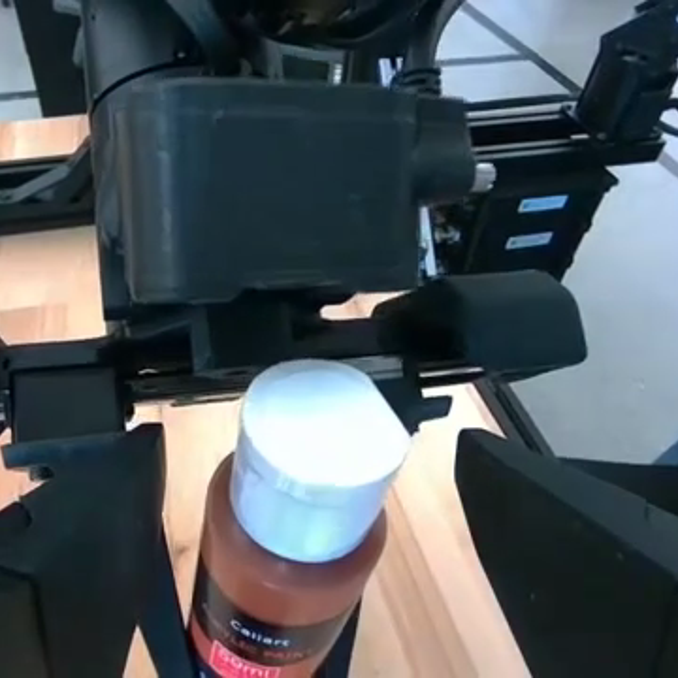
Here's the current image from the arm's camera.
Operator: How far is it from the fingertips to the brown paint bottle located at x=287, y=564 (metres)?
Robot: 0.020 metres
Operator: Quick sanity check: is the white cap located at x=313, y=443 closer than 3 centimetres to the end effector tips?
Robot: yes
